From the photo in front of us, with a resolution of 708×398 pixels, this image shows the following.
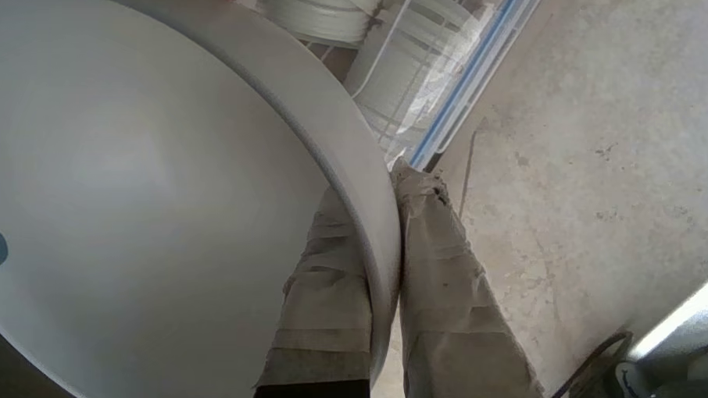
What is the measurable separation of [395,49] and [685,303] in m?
0.527

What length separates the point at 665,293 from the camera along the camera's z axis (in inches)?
25.40

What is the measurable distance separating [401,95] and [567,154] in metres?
0.338

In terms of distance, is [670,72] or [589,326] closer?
[670,72]

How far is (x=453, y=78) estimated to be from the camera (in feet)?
1.185

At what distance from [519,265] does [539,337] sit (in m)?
0.116

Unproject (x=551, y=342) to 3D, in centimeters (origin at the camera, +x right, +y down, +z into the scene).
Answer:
(28.1, 20.6, 72.2)

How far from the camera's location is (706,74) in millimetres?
554

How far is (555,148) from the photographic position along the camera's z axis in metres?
0.634

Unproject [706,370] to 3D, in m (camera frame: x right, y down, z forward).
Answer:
(0.382, 0.186, 0.550)

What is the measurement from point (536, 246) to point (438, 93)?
38.9 cm

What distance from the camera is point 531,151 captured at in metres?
0.645

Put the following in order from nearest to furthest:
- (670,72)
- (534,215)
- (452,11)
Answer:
(452,11) → (670,72) → (534,215)

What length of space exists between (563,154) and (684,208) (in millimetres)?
150

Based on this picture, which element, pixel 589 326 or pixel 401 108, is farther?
pixel 589 326

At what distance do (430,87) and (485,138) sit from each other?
30.9cm

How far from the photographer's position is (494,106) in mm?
643

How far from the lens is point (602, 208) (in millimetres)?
637

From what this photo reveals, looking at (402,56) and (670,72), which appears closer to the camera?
(402,56)

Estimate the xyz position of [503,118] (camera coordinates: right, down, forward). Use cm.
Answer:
(18.7, -10.1, 64.3)

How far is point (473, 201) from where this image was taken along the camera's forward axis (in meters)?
0.693

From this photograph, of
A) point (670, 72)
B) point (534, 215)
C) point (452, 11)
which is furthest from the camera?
point (534, 215)

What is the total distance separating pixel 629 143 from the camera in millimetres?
602
